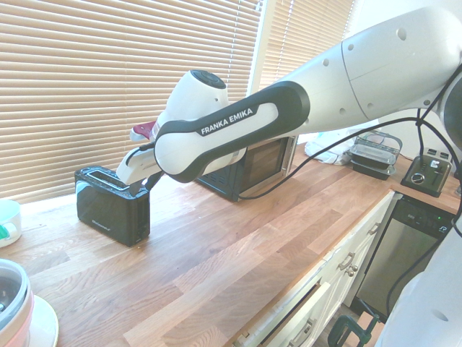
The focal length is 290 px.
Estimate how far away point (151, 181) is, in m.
0.715
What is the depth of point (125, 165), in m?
0.553
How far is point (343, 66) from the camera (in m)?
0.338
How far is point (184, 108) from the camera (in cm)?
50.9
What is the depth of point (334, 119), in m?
0.365
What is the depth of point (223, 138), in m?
0.395
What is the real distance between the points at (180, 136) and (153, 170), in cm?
22.0
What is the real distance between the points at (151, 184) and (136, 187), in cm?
7.2
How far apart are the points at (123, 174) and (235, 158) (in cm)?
22.5
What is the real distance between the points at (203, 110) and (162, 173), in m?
0.247
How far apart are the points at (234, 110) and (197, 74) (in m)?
0.160
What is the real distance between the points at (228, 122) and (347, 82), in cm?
15.3
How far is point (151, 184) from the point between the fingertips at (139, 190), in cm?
3.2
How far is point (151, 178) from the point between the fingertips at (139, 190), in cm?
4.0
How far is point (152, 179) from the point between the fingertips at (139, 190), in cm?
4.2
